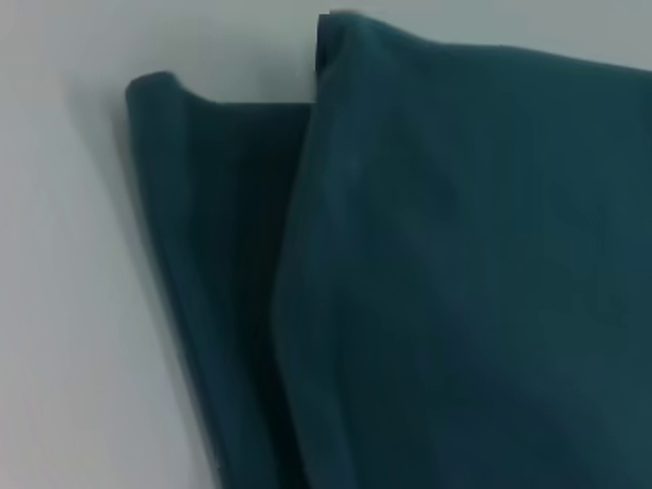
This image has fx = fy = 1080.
Query: what depth is pixel [546, 323] at
(Unit: m) Round it. Leave out the unit.
Result: 0.29
Query: Which is further into the scene, pixel [2, 137] or pixel [45, 413]?
Result: pixel [2, 137]
Query: Estimate the camera's range to pixel [172, 50]. (Unit: m) Round it. Leave out the unit.
Result: 0.30
Query: I'm wondering how far pixel [172, 50] is from pixel [116, 204]. (Unit: m) Round it. Leave out the unit.
Result: 0.06
Query: What distance is pixel [427, 186] from the camera at, in m? Round it. Leave out the unit.
Result: 0.28
Query: Pixel [116, 204] is how far from the camera, in m? Round it. Leave out the unit.
Result: 0.26
Query: Tell me the distance from the viewpoint to pixel [647, 452]. (Unit: m) Round it. Leave out the unit.
Result: 0.28
